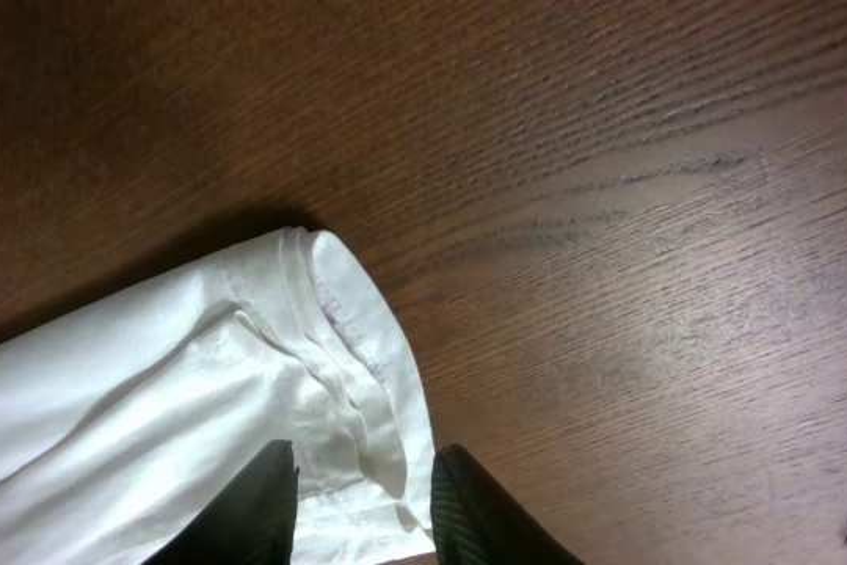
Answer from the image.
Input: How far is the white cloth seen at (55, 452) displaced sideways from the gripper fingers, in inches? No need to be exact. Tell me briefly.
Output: 5 inches left, approximately.
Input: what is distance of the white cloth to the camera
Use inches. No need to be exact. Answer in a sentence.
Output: That's 8 inches.
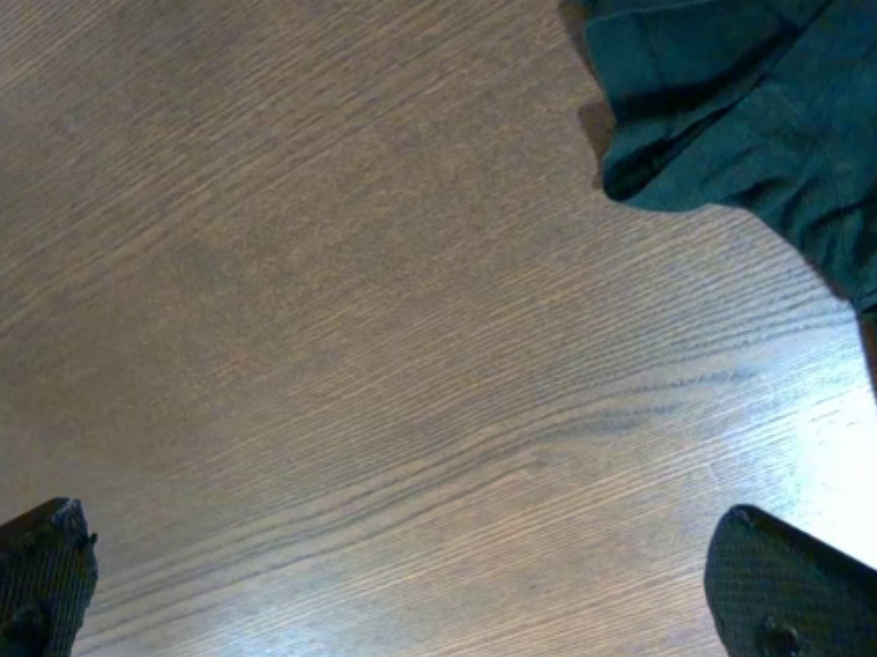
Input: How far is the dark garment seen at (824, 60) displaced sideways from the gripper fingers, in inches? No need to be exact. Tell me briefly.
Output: 6 inches right, approximately.
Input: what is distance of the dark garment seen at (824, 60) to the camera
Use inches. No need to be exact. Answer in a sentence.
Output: That's 9 inches.
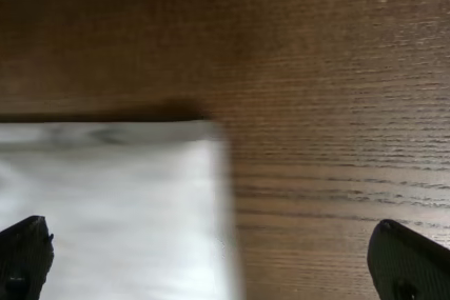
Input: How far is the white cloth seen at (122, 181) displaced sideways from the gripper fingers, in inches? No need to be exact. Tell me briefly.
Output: 2 inches left, approximately.
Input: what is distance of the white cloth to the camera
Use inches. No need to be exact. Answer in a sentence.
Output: That's 7 inches.
